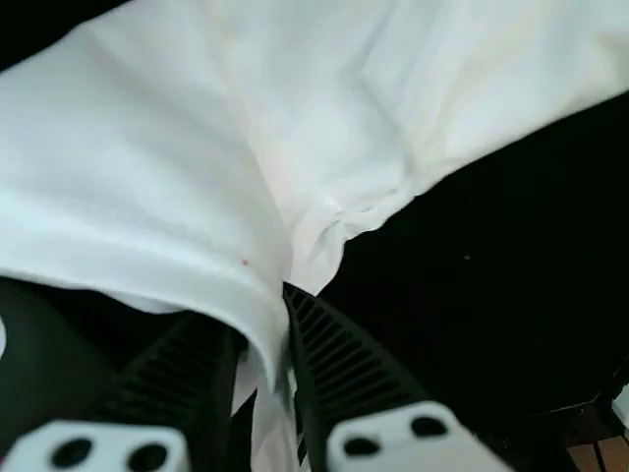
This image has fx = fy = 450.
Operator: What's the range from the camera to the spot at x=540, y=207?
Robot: Estimated at 21.4 centimetres.
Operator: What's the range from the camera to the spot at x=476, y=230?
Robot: Estimated at 21.9 centimetres.
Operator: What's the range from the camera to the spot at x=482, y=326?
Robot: Estimated at 24.2 centimetres.
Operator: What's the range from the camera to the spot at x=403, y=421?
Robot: Estimated at 7.6 centimetres.
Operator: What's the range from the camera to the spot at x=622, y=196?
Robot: Estimated at 21.1 centimetres.
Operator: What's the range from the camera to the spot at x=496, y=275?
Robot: Estimated at 22.9 centimetres.
